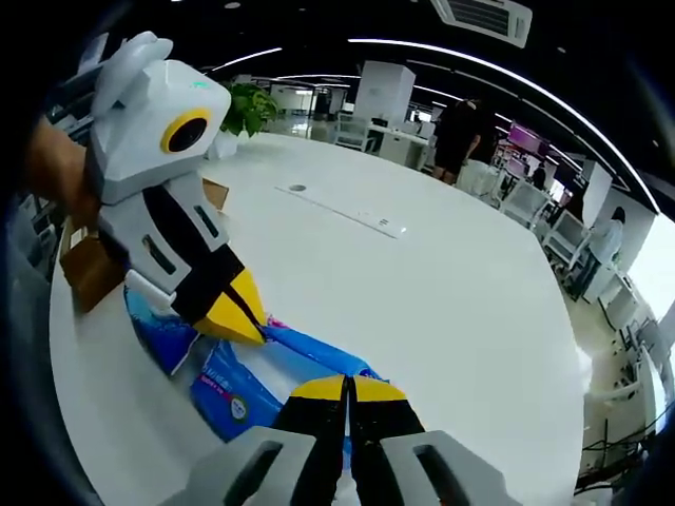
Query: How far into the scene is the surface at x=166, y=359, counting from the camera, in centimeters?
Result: Approximately 12.7 centimeters.
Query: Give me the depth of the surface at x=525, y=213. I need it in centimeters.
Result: Roughly 173.7 centimeters.
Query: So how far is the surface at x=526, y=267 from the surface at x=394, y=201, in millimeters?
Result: Just about 375 millimeters.
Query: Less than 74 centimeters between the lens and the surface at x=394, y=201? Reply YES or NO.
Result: YES
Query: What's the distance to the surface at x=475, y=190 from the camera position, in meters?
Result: About 2.349 meters.
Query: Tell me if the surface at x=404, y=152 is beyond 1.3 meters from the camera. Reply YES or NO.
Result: YES
